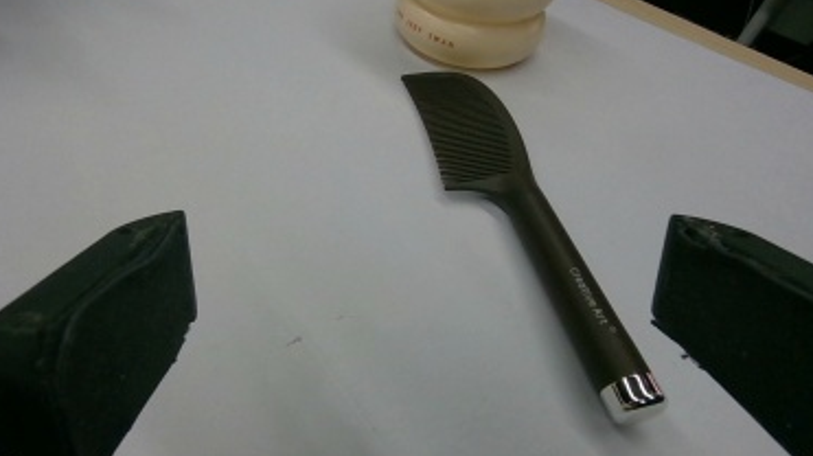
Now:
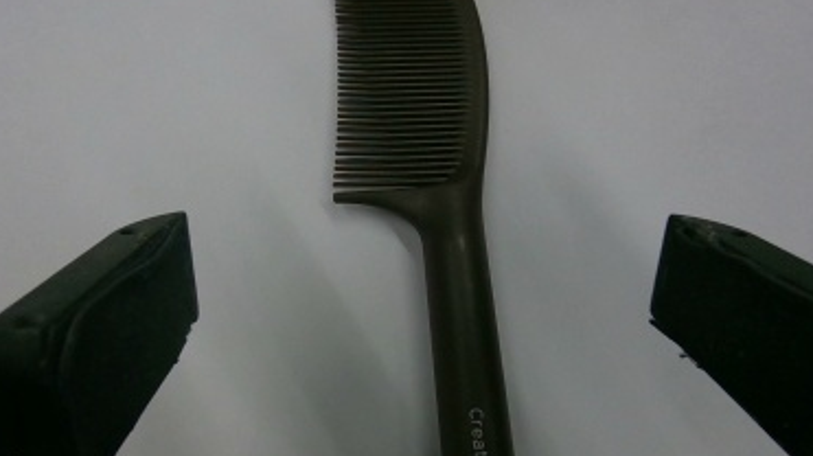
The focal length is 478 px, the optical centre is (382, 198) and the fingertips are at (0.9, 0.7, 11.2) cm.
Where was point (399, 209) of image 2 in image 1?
[485, 189]
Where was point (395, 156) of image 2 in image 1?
[473, 164]
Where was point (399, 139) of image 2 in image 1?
[473, 156]
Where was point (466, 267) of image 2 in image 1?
[540, 212]
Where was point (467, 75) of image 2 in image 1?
[504, 124]
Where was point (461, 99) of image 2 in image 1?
[504, 134]
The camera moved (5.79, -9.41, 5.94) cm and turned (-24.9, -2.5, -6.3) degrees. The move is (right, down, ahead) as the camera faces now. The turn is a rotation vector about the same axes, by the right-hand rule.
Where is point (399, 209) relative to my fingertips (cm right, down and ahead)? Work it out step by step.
In image 1: (485, 189)
Lens distortion: small
Without the rotation = (485, 189) rotated by (24.9, 2.5, 6.3) degrees = (532, -21)
Shift in y = -21 - 209 = -230 px
Pixels from centre = -21 - 198 = -219 px
Depth = (focal length * move down - pixels from centre * move ahead) / shift = (478 * (-9.41) - (-219) * 5.94) / (-230) = (-4497.98 - (-1300.86)) / (-230) = -3197.12 / (-230) = 13.9 cm
Right of the camera = (x - centre x) * depth / focal length = (399 - 382) * 13.9 / 478 = 0.5 cm
Down from the camera = (y - centre y) * depth / focal length = (209 - 198) * 13.9 / 478 = 0.3 cm
Offset = (right, down, depth) - fingertips = (0.5, 0.3, 13.9) - (0.9, 0.7, 11.2) = (-0.4, -0.4, 2.7) cm
Would closing now pinch that exact spot? no
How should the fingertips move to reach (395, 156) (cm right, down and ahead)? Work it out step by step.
In image 1: (473, 164)
Lens distortion: small
Without the rotation = (473, 164) rotated by (24.9, 2.5, 6.3) degrees = (525, -54)
Shift in y = -54 - 156 = -210 px
Pixels from centre = -54 - 198 = -252 px
Depth = (focal length * move down - pixels from centre * move ahead) / shift = (478 * (-9.41) - (-252) * 5.94) / (-210) = (-4497.98 - (-1496.88)) / (-210) = -3001.1 / (-210) = 14.3 cm
Right of the camera = (x - centre x) * depth / focal length = (395 - 382) * 14.3 / 478 = 0.4 cm
Down from the camera = (y - centre y) * depth / focal length = (156 - 198) * 14.3 / 478 = -1.3 cm
Offset = (right, down, depth) - fingertips = (0.4, -1.3, 14.3) - (0.9, 0.7, 11.2) = (-0.5, -2.0, 3.1) cm
Would closing now pinch that exact spot? no
